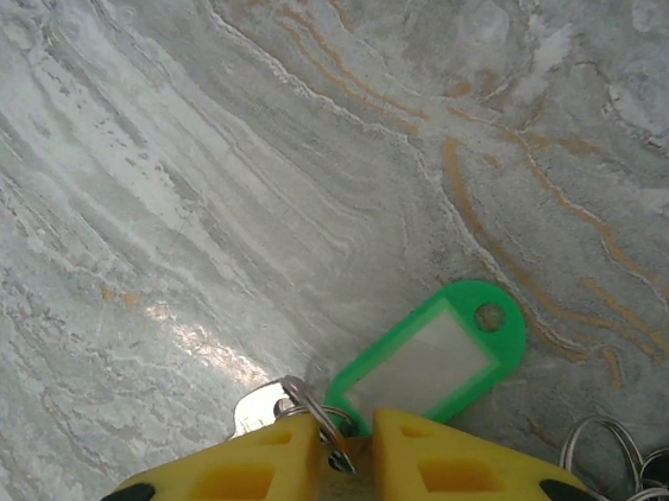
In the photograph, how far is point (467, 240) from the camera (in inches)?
3.86

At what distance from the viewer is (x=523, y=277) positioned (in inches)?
3.75

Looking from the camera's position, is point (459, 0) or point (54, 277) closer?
point (459, 0)

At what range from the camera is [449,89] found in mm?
98

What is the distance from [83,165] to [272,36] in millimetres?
60

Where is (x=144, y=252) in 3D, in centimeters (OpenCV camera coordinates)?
(-4.8, 0.0, 11.8)

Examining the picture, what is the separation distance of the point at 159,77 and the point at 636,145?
10.8 centimetres

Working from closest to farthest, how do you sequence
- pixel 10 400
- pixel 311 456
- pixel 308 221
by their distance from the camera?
pixel 311 456, pixel 308 221, pixel 10 400

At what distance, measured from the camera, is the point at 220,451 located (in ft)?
0.243

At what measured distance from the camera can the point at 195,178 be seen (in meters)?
0.114

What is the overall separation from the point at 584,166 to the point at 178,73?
0.311 feet

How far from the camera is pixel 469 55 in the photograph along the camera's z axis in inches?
3.83

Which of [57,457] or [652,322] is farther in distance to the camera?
[57,457]

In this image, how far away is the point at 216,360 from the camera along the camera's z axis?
0.371ft

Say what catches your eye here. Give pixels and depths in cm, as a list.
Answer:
- green-tagged silver key [424,362]: 9.9 cm

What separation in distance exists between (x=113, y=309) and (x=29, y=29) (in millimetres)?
79

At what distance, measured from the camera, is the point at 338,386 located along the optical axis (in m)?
0.102

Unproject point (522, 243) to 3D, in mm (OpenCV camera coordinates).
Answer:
(39, -1, 95)
